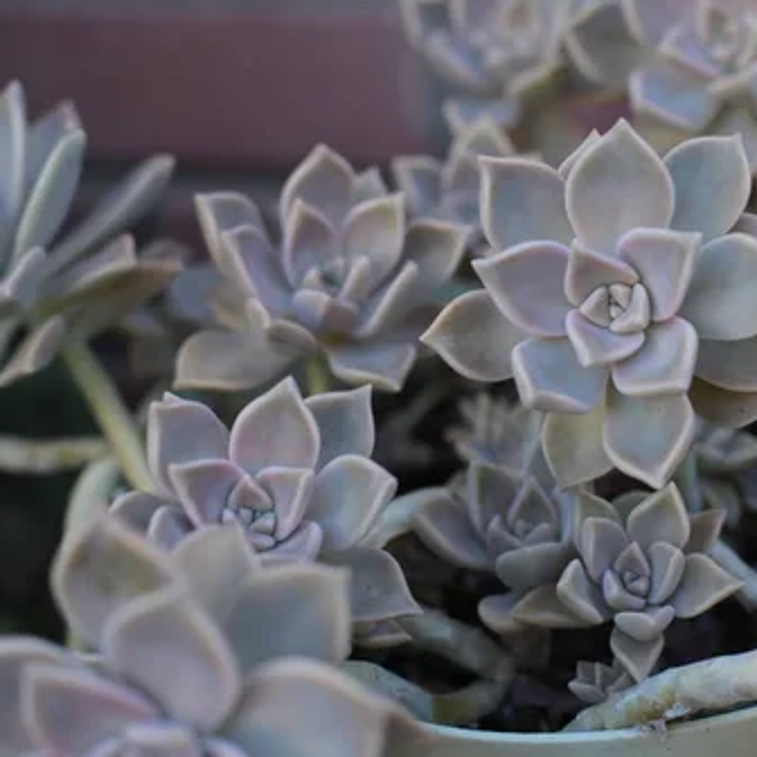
[request] How much distance separates the camera from the echeveria rosette at 625,303, in inches? Round it.
[reply] 19 inches
[request] In this picture, how far from the camera is the thick stem at 717,686, in inches? Round it.
[reply] 17 inches
